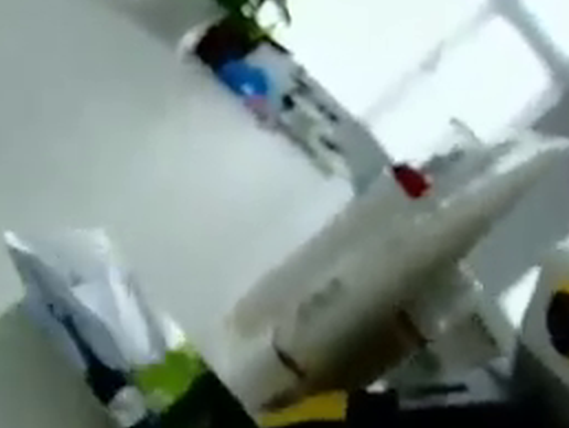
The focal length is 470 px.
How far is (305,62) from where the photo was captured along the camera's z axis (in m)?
2.281

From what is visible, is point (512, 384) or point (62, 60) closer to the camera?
point (512, 384)

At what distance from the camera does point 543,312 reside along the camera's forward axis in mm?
154

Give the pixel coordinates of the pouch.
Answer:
(142,358)

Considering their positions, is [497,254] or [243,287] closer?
[243,287]

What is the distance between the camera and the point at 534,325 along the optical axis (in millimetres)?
160

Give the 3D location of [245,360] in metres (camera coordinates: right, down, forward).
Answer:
(-0.018, 0.071, 0.219)

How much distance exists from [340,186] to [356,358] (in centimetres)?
98.5

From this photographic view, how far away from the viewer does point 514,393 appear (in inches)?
6.91

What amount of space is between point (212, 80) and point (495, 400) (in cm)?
81.1

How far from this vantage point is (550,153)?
0.548 feet

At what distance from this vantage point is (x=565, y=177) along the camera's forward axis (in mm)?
2094

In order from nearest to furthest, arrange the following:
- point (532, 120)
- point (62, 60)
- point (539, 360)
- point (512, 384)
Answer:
point (539, 360) < point (512, 384) < point (62, 60) < point (532, 120)

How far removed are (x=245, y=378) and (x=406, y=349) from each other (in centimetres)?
8.0

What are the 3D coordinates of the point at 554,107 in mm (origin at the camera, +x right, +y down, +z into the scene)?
(1403, -612, 2090)

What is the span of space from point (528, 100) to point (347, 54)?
3.079 ft

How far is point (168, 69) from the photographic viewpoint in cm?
64.9

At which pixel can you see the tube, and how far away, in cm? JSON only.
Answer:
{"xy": [384, 259], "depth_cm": 19.4}

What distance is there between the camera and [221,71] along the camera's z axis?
95.8 cm
